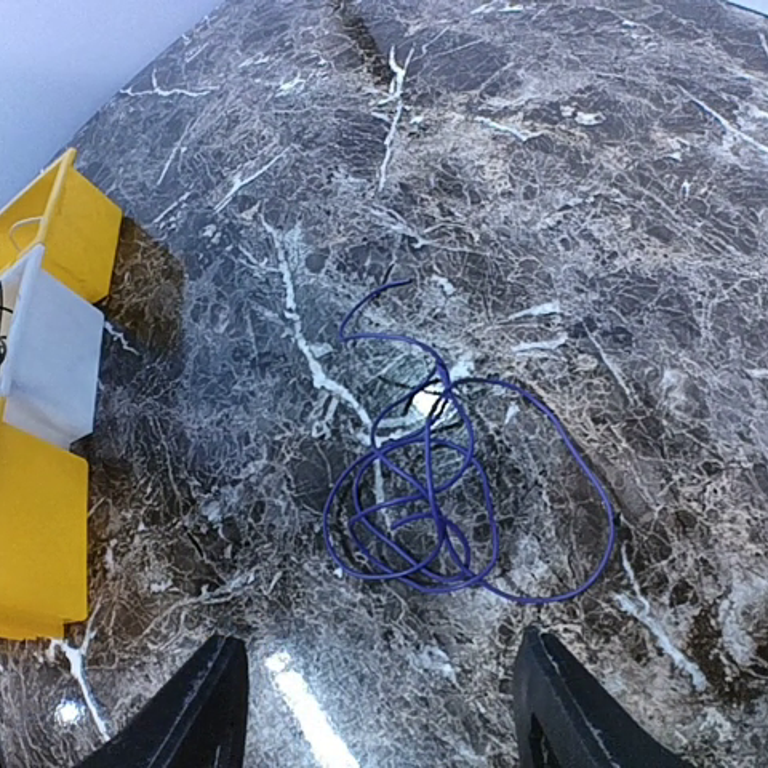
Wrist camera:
Would it be wrong to say the yellow bin at <61, 215> is in the right half of the picture?
yes
If each half of the frame held a separate inventory, which half's inventory, left or right, would contain the white bin at <47, 380>?
left
